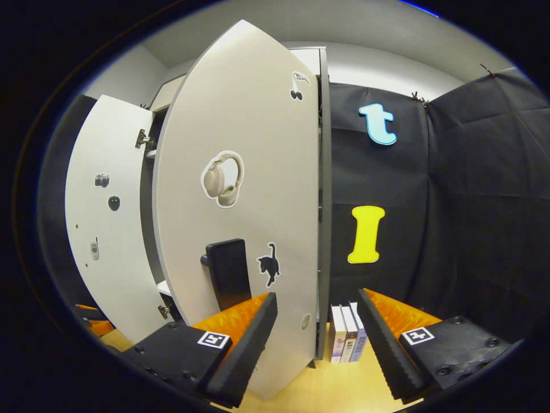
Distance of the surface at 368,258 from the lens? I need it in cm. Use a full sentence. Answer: The surface at 368,258 has a depth from the camera of 70.5 centimetres.
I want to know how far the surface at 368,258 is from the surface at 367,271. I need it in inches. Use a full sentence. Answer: Between the surface at 368,258 and the surface at 367,271, the distance is 2.9 inches.
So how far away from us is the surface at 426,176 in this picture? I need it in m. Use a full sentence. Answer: Looking through the camera, the surface at 426,176 is about 0.673 metres away.
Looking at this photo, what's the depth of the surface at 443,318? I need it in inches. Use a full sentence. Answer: The z-distance from the camera to the surface at 443,318 is 15.6 inches.
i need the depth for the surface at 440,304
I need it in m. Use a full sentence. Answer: The camera sees the surface at 440,304 at a depth of 0.449 metres.
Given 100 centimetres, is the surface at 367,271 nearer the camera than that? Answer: Yes.
